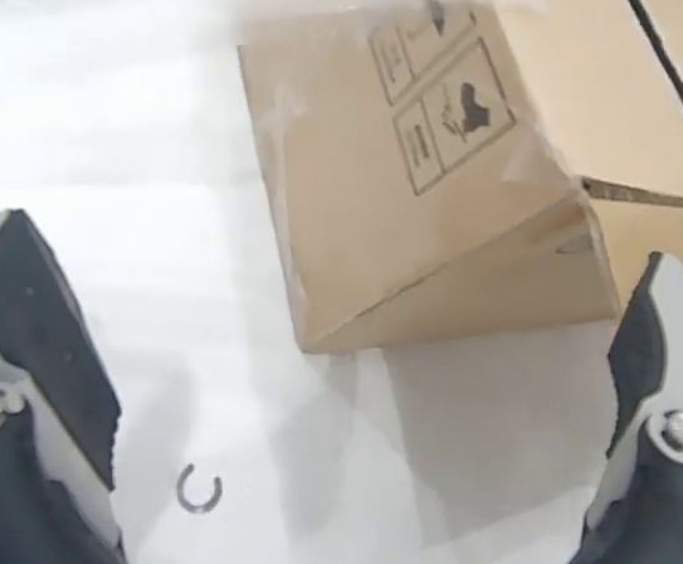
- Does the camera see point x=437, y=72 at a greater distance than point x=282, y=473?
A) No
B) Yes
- A) No
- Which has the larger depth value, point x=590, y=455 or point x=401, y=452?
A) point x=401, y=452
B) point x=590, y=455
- B) point x=590, y=455
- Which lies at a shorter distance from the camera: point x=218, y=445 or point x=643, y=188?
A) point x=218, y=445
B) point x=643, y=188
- B) point x=643, y=188
